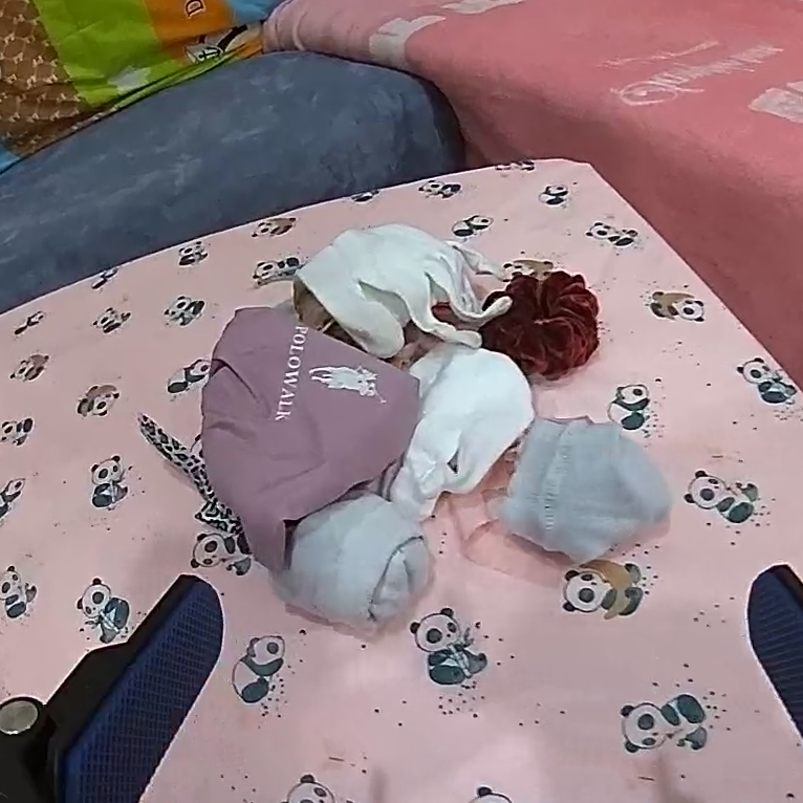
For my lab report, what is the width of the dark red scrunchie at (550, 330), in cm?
~6.3 cm
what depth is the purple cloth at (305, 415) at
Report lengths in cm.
~27.7 cm
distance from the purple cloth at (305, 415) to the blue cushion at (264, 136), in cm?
~52.1 cm
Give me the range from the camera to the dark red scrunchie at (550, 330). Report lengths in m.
~0.335 m
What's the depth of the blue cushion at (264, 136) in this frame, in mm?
~666 mm
